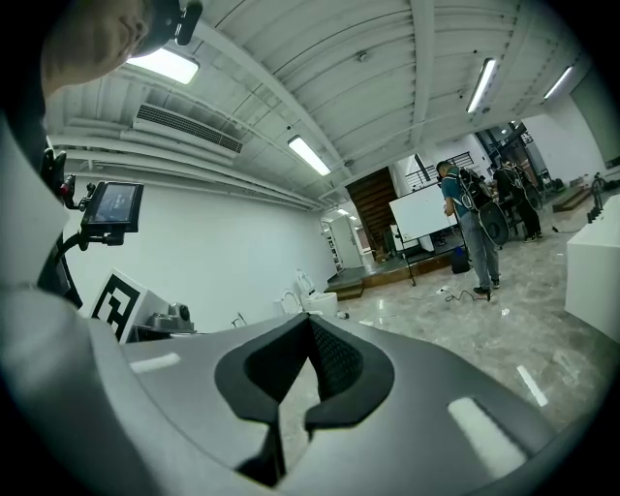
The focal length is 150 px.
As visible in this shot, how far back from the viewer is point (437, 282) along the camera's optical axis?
200.9 cm

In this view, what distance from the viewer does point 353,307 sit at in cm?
250.4

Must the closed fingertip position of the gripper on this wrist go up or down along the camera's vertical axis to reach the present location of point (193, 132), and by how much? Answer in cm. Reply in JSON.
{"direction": "up", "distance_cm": 114.5}

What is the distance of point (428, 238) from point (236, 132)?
403.9 cm

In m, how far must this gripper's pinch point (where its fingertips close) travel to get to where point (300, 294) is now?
2.936

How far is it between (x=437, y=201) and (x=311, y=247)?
3071 millimetres

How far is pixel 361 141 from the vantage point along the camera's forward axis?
7.701 ft

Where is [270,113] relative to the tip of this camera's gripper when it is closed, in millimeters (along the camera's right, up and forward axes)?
(-471, 1568, 1267)

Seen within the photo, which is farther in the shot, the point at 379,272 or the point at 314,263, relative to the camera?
the point at 314,263

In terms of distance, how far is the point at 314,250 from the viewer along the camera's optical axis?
156.83 inches

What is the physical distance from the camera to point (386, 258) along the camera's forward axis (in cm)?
433.5

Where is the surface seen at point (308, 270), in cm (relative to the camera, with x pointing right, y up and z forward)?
(-6.2, -69.1, 341.2)

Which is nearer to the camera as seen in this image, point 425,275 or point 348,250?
point 425,275

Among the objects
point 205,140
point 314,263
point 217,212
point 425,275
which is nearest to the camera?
point 205,140

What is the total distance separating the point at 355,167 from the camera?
319.6 cm

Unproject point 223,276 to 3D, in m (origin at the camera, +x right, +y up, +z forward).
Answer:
(-1.133, -0.452, 1.695)

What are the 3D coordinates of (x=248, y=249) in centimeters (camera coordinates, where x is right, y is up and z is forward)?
(-98.3, -12.4, 218.8)

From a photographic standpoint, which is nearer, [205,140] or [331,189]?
[205,140]

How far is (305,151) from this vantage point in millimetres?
1797

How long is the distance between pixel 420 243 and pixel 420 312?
2515mm

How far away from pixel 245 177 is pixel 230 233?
857 mm

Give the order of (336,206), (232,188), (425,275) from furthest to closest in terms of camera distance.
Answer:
1. (336,206)
2. (425,275)
3. (232,188)

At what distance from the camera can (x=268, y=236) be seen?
2.667 metres

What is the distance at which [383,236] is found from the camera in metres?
4.911

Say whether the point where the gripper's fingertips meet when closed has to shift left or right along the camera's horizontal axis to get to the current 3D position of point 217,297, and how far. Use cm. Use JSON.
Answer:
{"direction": "left", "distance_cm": 112.8}

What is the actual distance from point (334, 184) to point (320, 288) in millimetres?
2756

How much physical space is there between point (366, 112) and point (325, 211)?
3.614m
